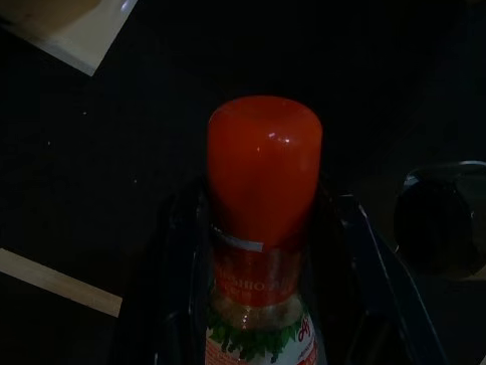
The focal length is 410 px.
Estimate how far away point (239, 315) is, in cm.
9.8
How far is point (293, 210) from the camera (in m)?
0.086
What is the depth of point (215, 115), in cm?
8.9
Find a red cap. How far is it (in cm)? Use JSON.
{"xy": [265, 139], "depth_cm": 7.9}
